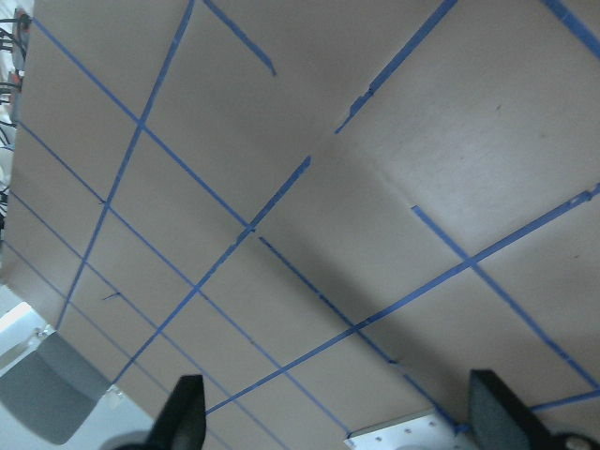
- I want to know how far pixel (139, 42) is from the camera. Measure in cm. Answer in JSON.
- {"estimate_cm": 61.9}
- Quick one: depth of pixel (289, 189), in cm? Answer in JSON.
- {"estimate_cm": 63.2}
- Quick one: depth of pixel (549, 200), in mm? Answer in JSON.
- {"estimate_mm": 474}
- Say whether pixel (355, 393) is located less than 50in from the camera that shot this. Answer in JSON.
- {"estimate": true}
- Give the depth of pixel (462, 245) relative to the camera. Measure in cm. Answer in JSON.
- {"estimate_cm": 55.1}
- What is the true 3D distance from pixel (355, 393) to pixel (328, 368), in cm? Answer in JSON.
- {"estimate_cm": 6.9}
